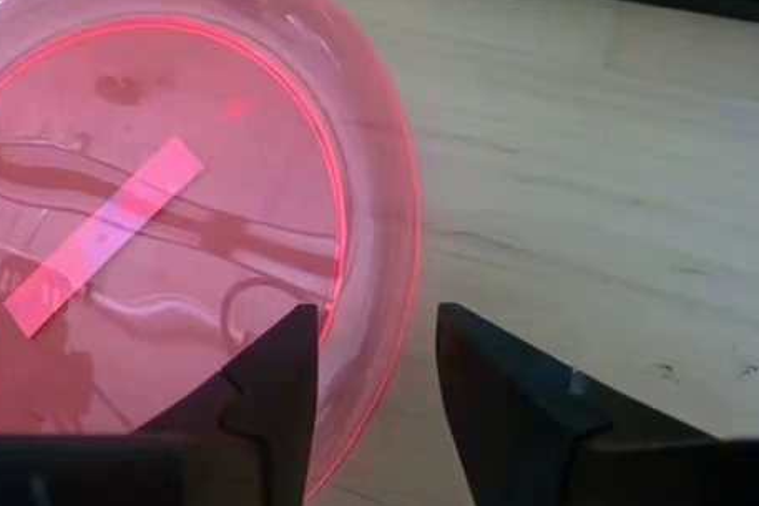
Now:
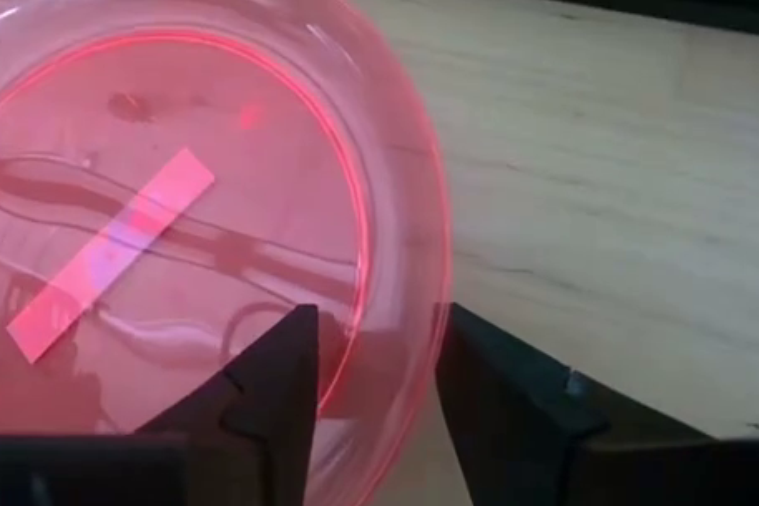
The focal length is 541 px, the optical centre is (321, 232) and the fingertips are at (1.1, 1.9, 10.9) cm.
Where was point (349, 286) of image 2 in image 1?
[329, 259]
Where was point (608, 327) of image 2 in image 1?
[542, 285]
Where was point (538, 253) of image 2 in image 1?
[482, 221]
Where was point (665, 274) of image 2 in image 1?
[591, 238]
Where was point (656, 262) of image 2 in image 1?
[584, 228]
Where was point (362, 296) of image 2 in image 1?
[341, 269]
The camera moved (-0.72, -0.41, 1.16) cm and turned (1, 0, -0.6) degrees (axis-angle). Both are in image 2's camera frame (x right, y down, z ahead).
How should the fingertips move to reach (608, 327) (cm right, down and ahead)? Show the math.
In image 1: (542, 285)
Lens distortion: small
Without the rotation = (542, 285) rotated by (-1, 0, 0.6) degrees = (542, 297)
Disparity in x = 542 - 608 = -66 px
Pixels from centre = 542 - 321 = 221 px
Depth = (focal length * move right - pixels from centre * move ahead) / disparity = (541 * (-0.72) - 221 * 1.16) / (-66) = (-389.52 - 256.36) / (-66) = -645.88 / (-66) = 9.8 cm
Right of the camera = (x - centre x) * depth / focal length = (608 - 321) * 9.8 / 541 = 5.2 cm
Down from the camera = (y - centre y) * depth / focal length = (327 - 232) * 9.8 / 541 = 1.7 cm
From the fingertips = (right, down, depth) - fingertips = (5.2, 1.7, 9.8) - (1.1, 1.9, 10.9) = (4.1, -0.2, -1.1) cm
Between the fingers? maybe
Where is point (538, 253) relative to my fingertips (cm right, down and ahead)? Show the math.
In image 1: (482, 221)
Lens distortion: small
Without the rotation = (482, 221) rotated by (-1, 0, 0.6) degrees = (482, 232)
Disparity in x = 482 - 538 = -56 px
Pixels from centre = 482 - 321 = 161 px
Depth = (focal length * move right - pixels from centre * move ahead) / disparity = (541 * (-0.72) - 161 * 1.16) / (-56) = (-389.52 - 186.76) / (-56) = -576.28 / (-56) = 10.3 cm
Right of the camera = (x - centre x) * depth / focal length = (538 - 321) * 10.3 / 541 = 4.1 cm
Down from the camera = (y - centre y) * depth / focal length = (253 - 232) * 10.3 / 541 = 0.4 cm
From the fingertips = (right, down, depth) - fingertips = (4.1, 0.4, 10.3) - (1.1, 1.9, 10.9) = (3.0, -1.5, -0.6) cm
Between the fingers? maybe
